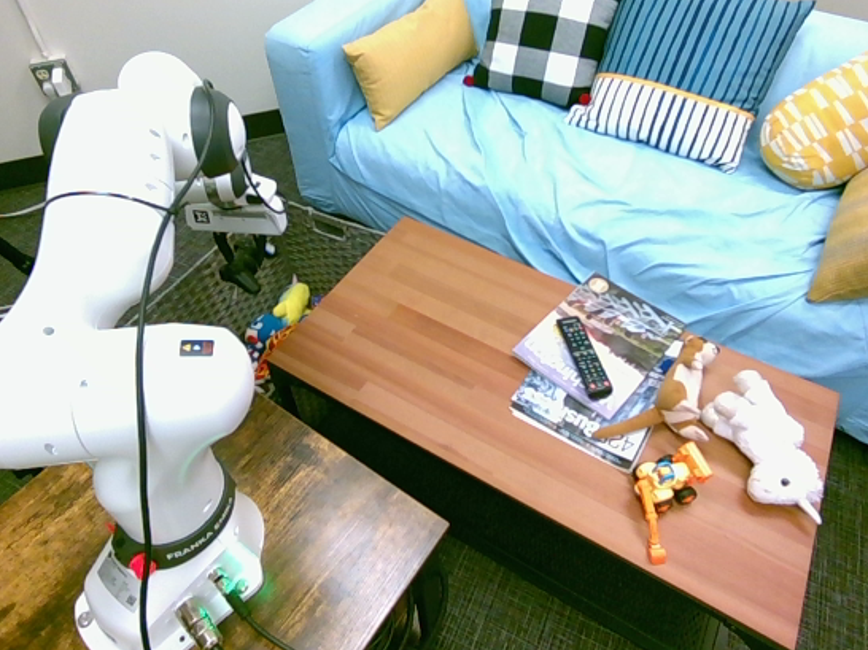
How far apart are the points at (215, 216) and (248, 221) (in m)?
0.067
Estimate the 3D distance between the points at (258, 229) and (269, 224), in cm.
2.8
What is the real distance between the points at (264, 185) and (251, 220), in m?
0.078
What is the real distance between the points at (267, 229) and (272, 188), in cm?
8.8
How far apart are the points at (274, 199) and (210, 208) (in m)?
0.129
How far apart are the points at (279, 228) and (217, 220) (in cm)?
12.6
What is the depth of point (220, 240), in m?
1.352
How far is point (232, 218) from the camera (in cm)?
130.3
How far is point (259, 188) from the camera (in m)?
1.264
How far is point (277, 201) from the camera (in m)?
1.297
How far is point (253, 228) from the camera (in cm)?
131.5
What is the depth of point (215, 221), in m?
1.311
